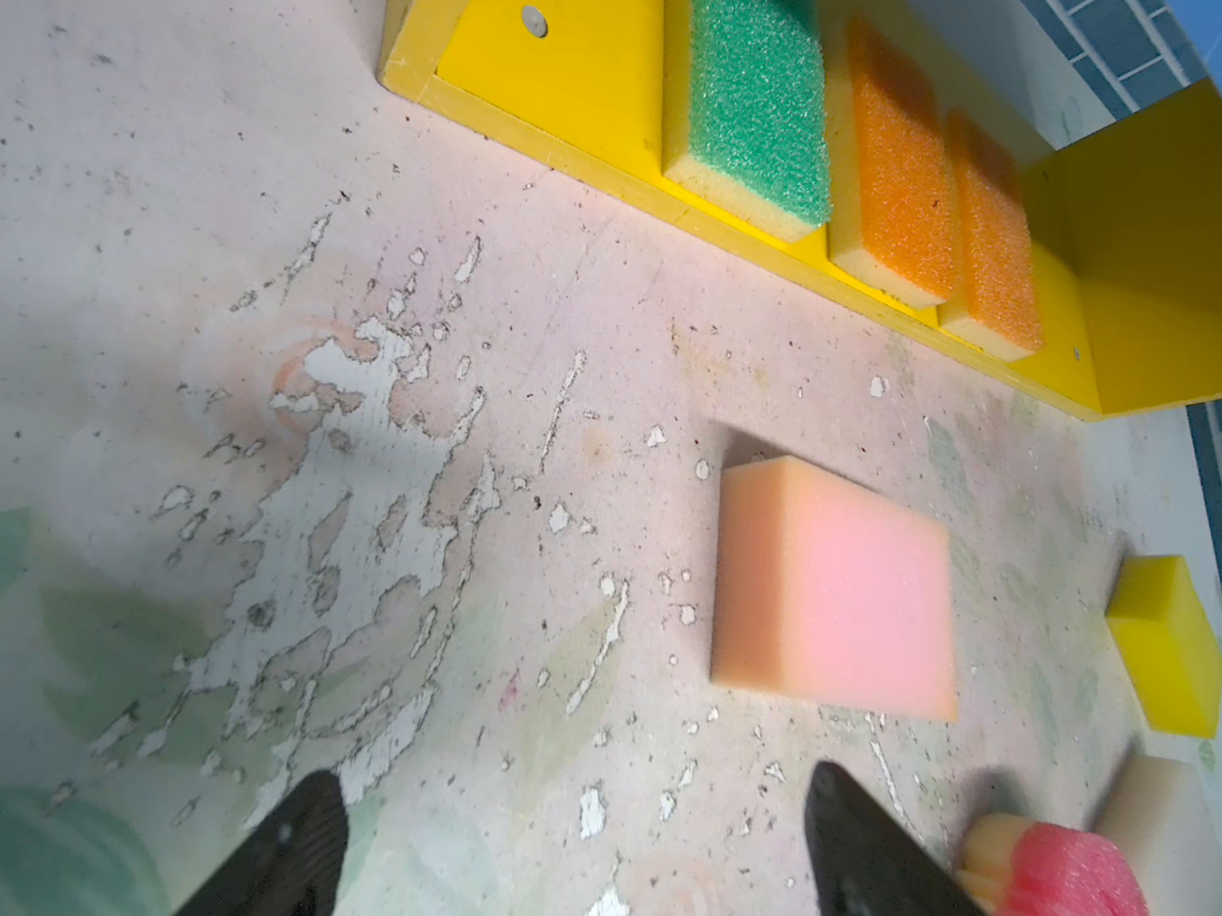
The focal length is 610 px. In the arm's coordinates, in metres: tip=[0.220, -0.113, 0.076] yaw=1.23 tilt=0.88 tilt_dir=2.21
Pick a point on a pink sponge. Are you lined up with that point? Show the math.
Pink sponge: at (833, 590)
Going straight down, the gripper lands at: (402, 720)
Gap right in the picture ~ 0.136 m
Gap up in the picture ~ 0.028 m
Picture right, in the arm's axes = (cos(yaw), sin(yaw)) = (cos(1.23), sin(1.23)) = (0.334, 0.942)
Picture up, in the arm's axes = (-sin(yaw), cos(yaw)) = (-0.942, 0.334)
Move = gap right * picture right + gap up * picture up = 0.136 * (0.334, 0.942) + 0.028 * (-0.942, 0.334) = (0.019, 0.137) m
Target = tip + move = (0.220, -0.113) + (0.019, 0.137) = (0.239, 0.024) m
Length of the move = sqrt(0.019**2 + 0.137**2) = 0.138 m
Lined up (within 0.02 m)? 0.138 >= 0.02, so no
